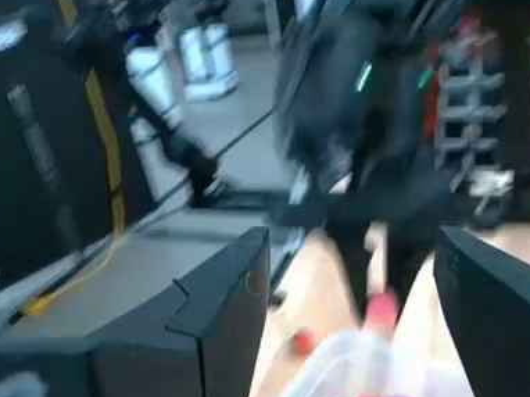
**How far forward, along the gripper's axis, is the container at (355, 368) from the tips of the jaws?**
Around 25.2 cm.

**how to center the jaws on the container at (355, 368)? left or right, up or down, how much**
Right by 3.8 cm; down by 28.9 cm.

